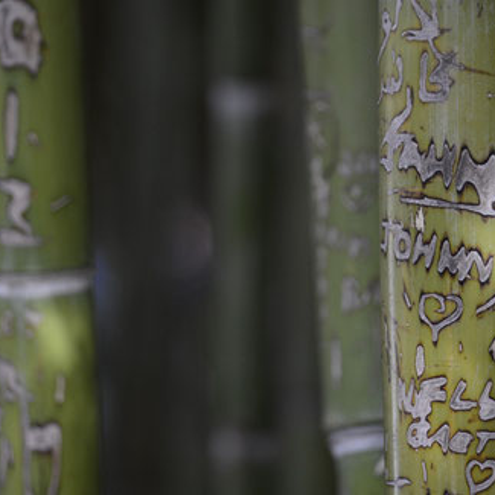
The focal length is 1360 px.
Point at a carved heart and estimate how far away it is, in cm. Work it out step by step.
Pixel: (442, 312)
Endpoints: (430, 326), (457, 296)
Apparent size = √((457 − 430)² + (326 − 296)²) = 40 px
Physical size ≈ 2.3 cm
Distance from the camera = focal length × physical size ÷ apparent size = 1360 × 2.3 ÷ 40 = 78.2 cm
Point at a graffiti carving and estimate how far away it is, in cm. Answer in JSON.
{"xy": [463, 177], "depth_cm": 74.6}
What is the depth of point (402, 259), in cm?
77.1
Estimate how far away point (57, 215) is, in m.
0.999
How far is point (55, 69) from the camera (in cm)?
98.8
